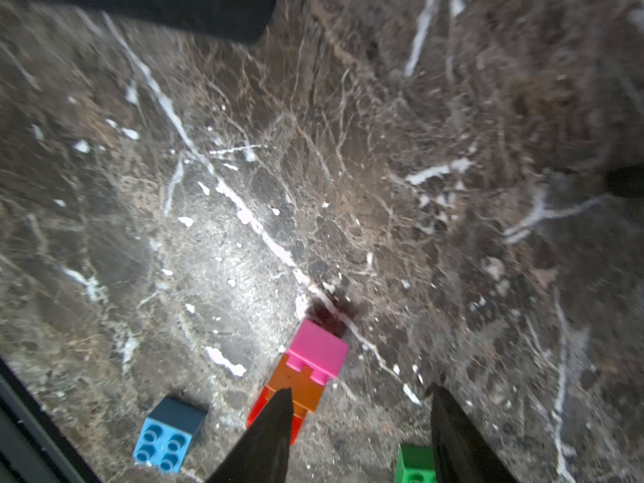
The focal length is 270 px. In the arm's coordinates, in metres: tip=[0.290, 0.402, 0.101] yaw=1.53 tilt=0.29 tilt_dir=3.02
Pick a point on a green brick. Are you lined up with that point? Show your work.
Green brick: at (423, 468)
Going straight down, the gripper lands at: (354, 304)
Error right in the image ≈ 0.048 m
Error up in the image ≈ -0.108 m
Image right, in the arm's axes = (cos(yaw), sin(yaw)) = (cos(1.53), sin(1.53)) = (0.041, 0.999)
Image up, in the arm's axes = (-sin(yaw), cos(yaw)) = (-0.999, 0.041)
Move = error right · image right + error up · image up = 0.048 · (0.041, 0.999) + (-0.108) · (-0.999, 0.041) = (0.110, 0.044) m
New position = tip + move = (0.290, 0.402) + (0.110, 0.044) = (0.400, 0.446) m
Distance to move = √(0.110² + 0.044²) = 0.118 m
Lined up (within 0.02 m)? 0.118 ≥ 0.02, so no
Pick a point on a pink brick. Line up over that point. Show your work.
Pink brick: at (318, 349)
Going straight down, the gripper lands at: (354, 304)
Error right in the image ≈ -0.021 m
Error up in the image ≈ -0.014 m
Image right, in the arm's axes = (cos(yaw), sin(yaw)) = (cos(1.53), sin(1.53)) = (0.041, 0.999)
Image up, in the arm's axes = (-sin(yaw), cos(yaw)) = (-0.999, 0.041)
Move = error right · image right + error up · image up = -0.021 · (0.041, 0.999) + (-0.014) · (-0.999, 0.041) = (0.013, -0.022) m
New position = tip + move = (0.290, 0.402) + (0.013, -0.022) = (0.303, 0.380) m
Distance to move = √(0.013² + (-0.022)²) = 0.026 m
Lined up already (within 0.02 m)? 0.026 ≥ 0.02, so no
